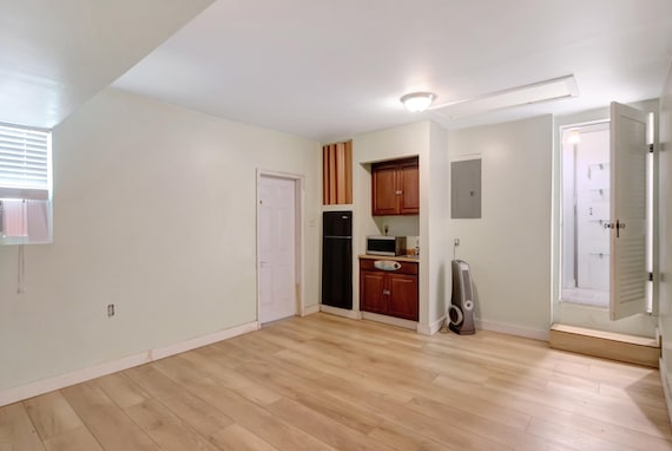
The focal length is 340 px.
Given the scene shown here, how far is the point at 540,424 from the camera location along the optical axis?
94.8 inches

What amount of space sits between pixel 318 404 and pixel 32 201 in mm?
2936

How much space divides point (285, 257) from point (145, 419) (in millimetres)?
2914

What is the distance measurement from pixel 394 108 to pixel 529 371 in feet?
9.80

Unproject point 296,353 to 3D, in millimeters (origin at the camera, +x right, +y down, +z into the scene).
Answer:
(-432, 1386, 3682)

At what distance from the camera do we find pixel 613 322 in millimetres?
3879

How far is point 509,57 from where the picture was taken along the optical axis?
2622 millimetres

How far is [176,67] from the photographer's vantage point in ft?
8.87

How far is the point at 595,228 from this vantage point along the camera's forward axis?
199 inches

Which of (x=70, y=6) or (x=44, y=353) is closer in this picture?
(x=70, y=6)

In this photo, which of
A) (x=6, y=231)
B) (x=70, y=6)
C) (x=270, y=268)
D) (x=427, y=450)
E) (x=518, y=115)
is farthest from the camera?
(x=270, y=268)

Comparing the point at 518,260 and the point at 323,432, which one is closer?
the point at 323,432

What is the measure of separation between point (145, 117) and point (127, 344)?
2268 mm

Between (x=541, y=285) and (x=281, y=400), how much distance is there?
3.33m

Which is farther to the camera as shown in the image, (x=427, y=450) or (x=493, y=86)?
(x=493, y=86)

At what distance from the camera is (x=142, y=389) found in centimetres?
286

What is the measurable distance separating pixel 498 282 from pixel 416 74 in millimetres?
2932

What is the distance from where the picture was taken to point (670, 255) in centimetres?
271

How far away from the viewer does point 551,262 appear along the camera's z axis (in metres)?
4.09

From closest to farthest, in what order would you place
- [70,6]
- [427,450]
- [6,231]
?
1. [70,6]
2. [427,450]
3. [6,231]

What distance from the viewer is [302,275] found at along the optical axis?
5177mm

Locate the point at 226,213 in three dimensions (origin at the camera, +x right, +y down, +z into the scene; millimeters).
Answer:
(-1352, -153, 4174)

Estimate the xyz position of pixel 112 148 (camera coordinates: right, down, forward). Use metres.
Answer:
(-2.14, -0.74, 3.20)
